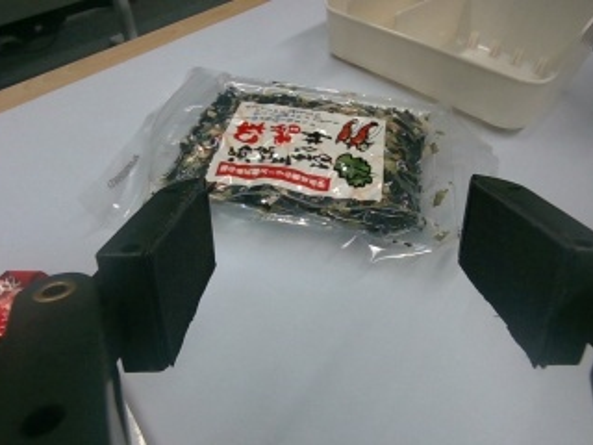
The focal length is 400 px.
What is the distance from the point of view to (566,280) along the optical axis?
0.071m

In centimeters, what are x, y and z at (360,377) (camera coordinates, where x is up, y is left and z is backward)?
(-7.7, -3.2, -19.8)

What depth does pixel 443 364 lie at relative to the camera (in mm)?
203

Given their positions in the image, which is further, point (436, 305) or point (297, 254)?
point (297, 254)

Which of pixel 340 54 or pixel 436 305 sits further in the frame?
pixel 340 54

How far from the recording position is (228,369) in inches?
7.89

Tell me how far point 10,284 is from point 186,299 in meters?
0.181

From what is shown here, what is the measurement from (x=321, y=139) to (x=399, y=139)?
0.060 metres

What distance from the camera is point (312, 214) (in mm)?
250

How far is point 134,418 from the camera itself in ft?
0.607

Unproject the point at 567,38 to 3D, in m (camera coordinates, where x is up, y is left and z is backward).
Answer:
(0.174, -0.256, -0.366)

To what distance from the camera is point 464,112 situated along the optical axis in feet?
1.152

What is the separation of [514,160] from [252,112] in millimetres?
211

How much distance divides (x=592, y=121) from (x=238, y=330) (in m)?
0.358

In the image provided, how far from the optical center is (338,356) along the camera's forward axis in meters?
0.205

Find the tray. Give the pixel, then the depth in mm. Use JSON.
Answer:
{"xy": [440, 78], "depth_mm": 339}

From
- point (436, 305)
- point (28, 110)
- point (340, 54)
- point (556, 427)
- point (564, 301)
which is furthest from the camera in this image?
point (340, 54)

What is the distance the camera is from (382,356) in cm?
20.6
